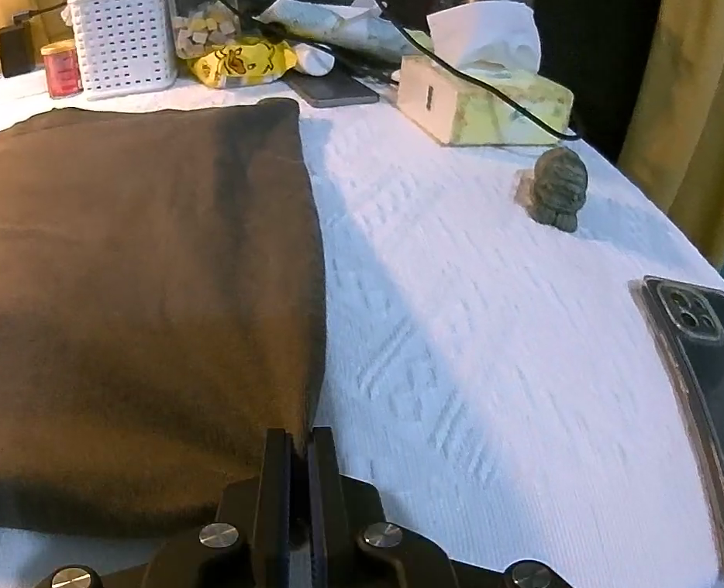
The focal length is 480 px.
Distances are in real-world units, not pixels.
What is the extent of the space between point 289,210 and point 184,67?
33.5cm

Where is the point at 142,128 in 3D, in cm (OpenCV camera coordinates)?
(-15.8, -12.5, 31.1)

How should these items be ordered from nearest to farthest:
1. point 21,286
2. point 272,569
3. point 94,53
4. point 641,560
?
point 272,569 → point 641,560 → point 21,286 → point 94,53

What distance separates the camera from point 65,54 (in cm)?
39.2

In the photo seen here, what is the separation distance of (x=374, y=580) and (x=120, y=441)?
99mm

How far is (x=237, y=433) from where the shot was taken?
13.9 centimetres

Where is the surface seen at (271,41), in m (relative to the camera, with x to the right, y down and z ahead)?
(-0.081, -0.250, 0.418)

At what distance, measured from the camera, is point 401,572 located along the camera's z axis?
0.217 ft

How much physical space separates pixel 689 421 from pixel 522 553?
109 mm

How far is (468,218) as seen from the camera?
0.269 metres

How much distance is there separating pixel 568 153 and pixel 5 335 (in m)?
0.321

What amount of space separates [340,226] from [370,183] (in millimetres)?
54

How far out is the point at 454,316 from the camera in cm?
20.6

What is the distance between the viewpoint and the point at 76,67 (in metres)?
0.405

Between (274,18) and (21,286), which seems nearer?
(21,286)

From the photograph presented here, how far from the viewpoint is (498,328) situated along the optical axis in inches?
7.99

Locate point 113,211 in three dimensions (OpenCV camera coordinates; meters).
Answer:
(-0.130, -0.046, 0.227)

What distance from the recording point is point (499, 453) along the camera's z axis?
0.156 meters

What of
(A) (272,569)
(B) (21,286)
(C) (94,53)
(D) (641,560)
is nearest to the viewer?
(A) (272,569)

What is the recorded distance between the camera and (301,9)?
1.288 ft

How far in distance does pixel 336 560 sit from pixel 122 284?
6.24 inches

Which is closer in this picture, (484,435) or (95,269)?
(484,435)

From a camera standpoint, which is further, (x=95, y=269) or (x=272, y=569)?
(x=95, y=269)
